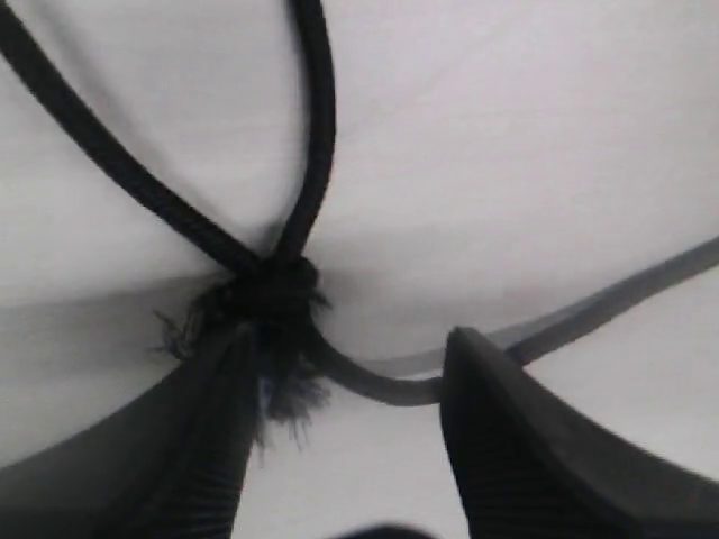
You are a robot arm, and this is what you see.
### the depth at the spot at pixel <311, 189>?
148 millimetres.

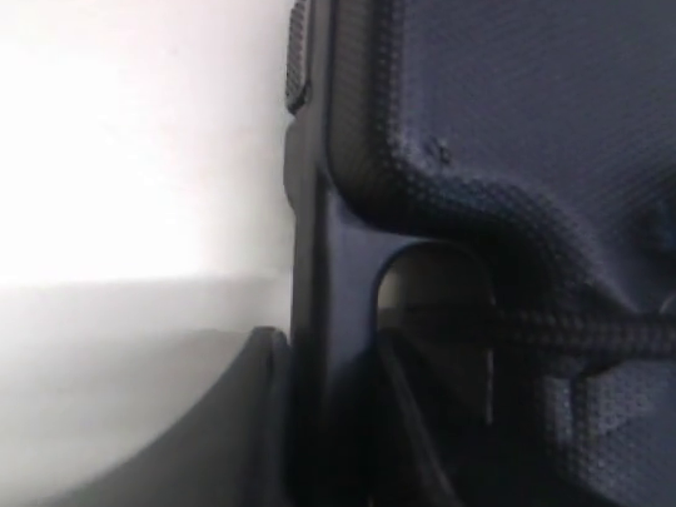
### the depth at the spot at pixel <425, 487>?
67 millimetres.

